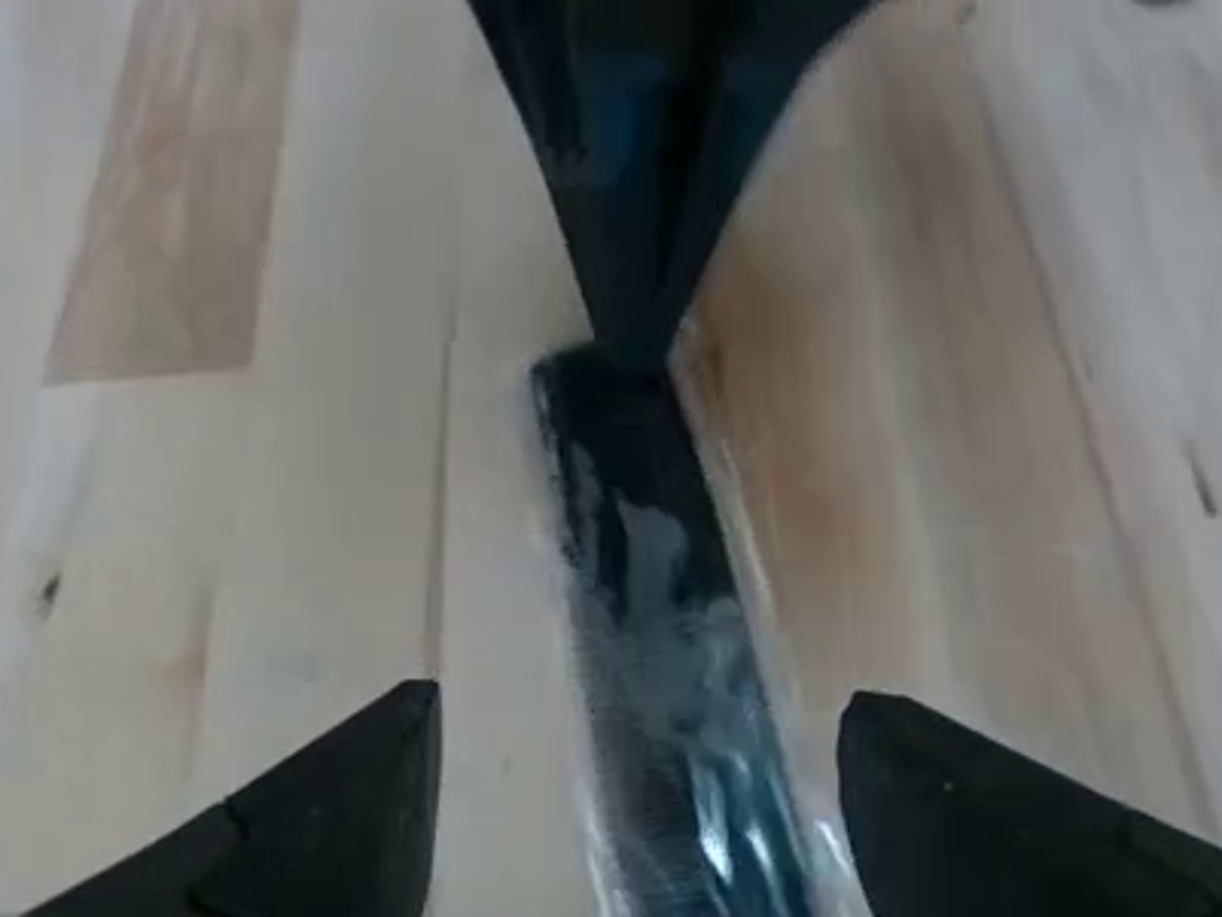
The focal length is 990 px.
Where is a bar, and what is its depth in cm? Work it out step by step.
Location: (674, 732)
Opposite edges: (583, 695), (757, 665)
Apparent size = √((757 - 583)² + (695 - 665)²) = 177 px
Physical size ≈ 3.0 cm
Distance = focal length · physical size / apparent size = 990 · 3.0 / 177 = 16.8 cm
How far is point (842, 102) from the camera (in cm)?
22.6
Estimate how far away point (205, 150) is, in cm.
23.9
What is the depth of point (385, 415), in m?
0.199
